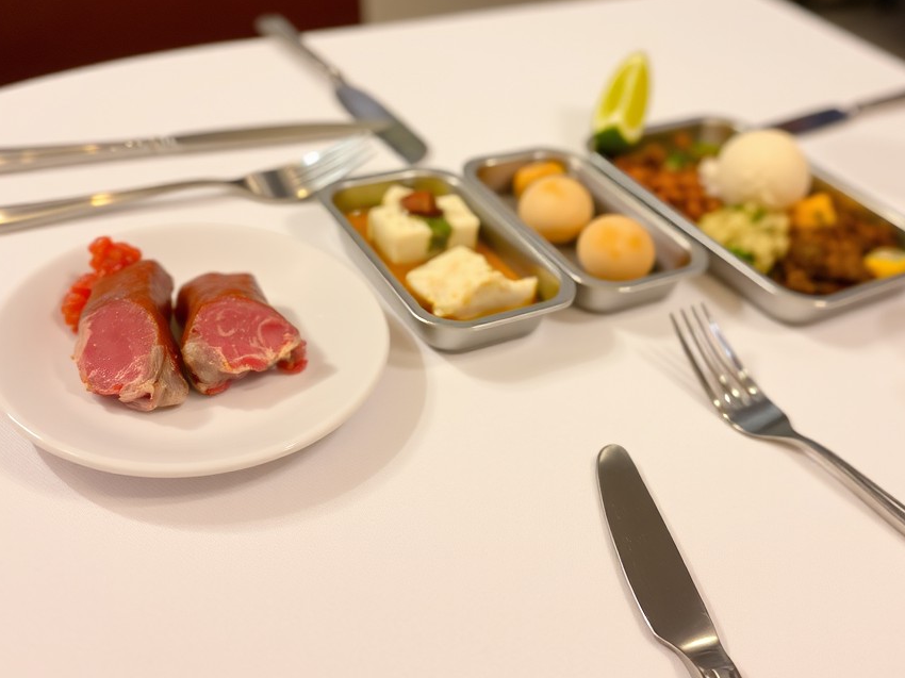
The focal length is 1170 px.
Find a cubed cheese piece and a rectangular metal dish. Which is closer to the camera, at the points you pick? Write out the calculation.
Cubed cheese piece: pixel (469, 286), depth ≈ 41.9 cm
Rectangular metal dish: pixel (758, 281), depth ≈ 46.2 cm
Compare the depths: 41.9 < 46.2
Answer: cubed cheese piece
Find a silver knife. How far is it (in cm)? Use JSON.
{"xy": [854, 109], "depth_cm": 63.1}
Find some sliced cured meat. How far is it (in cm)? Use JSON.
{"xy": [130, 340], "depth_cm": 37.1}
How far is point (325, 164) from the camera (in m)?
0.504
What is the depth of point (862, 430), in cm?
43.0
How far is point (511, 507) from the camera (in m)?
0.381
